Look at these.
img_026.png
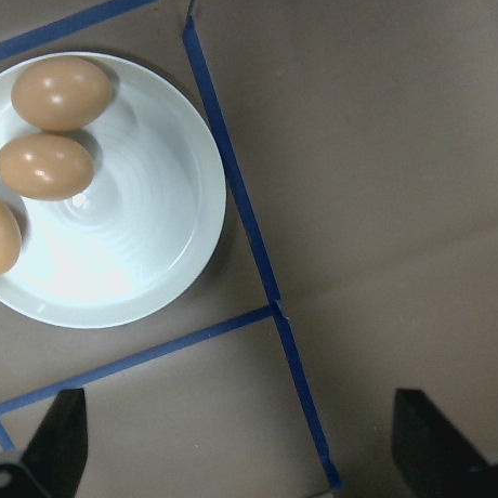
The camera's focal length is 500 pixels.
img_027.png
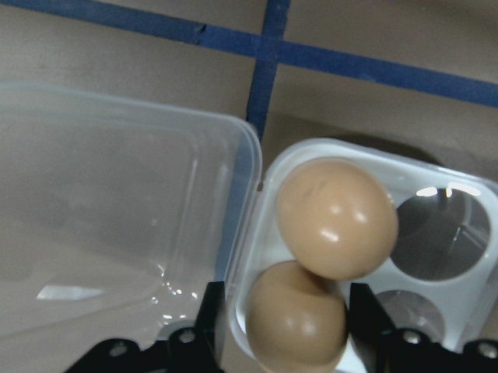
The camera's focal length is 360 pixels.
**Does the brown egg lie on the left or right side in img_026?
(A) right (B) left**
B

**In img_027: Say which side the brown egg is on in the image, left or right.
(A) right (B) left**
A

